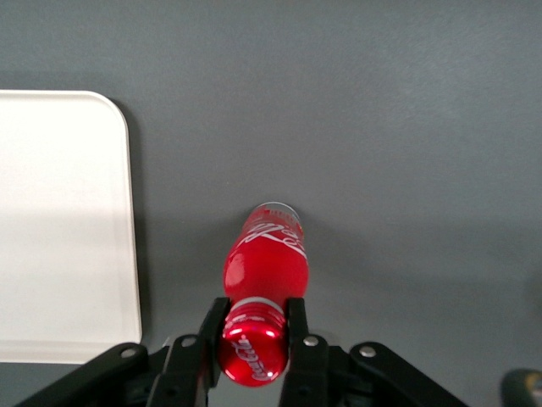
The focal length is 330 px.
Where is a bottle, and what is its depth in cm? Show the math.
Position in the image: (263, 267)
Edges: (224, 293), (302, 296)
Span in the image = √((302 − 224)² + (296 − 293)²) = 78 px
Physical span ≈ 4.1 cm
Distance = focal length × physical span / span in the image = 330 × 4.1 / 78 = 17.3 cm
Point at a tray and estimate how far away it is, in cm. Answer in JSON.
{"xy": [63, 230], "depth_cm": 31.7}
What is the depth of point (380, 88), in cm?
29.1
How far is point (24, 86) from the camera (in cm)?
29.7
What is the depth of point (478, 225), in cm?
31.0
